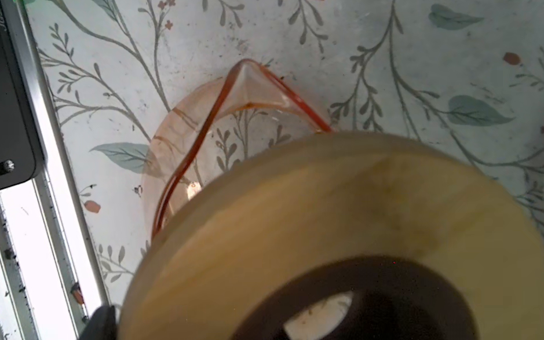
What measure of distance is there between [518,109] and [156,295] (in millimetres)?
211

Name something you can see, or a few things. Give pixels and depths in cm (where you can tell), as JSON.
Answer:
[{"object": "orange-tinted glass carafe", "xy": [209, 141]}, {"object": "metal rail", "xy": [34, 226], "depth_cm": 19.6}]

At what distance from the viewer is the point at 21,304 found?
202mm

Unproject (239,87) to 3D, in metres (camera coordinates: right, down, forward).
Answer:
(-0.018, -0.040, 0.198)

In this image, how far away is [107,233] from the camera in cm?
20.2

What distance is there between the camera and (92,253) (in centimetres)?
20.4

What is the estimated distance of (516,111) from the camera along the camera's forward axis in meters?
0.223

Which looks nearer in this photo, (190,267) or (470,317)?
(190,267)

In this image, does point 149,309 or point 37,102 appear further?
point 37,102

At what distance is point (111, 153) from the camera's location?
7.68 inches

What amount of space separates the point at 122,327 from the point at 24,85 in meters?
0.160

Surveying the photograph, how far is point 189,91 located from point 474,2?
148 millimetres

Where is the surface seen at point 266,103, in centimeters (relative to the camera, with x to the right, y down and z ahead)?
(-0.4, -3.2, 20.2)

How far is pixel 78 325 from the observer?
209 mm

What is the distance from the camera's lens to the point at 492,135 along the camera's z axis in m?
0.223

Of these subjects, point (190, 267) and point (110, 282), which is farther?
point (110, 282)

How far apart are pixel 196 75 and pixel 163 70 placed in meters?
0.017

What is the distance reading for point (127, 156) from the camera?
197 mm
